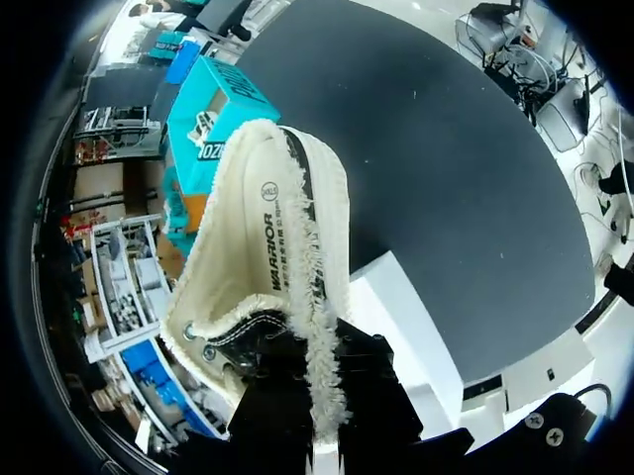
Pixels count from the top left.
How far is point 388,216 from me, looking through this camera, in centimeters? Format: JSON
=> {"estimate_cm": 36.0}
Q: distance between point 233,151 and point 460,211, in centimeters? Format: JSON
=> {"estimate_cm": 33.6}
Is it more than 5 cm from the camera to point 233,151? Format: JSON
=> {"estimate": true}
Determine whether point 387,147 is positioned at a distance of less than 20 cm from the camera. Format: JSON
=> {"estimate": false}
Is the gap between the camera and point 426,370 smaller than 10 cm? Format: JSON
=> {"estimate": false}
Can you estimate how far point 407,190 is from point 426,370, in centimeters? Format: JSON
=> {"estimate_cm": 29.0}
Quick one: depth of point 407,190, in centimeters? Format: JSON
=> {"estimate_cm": 33.3}
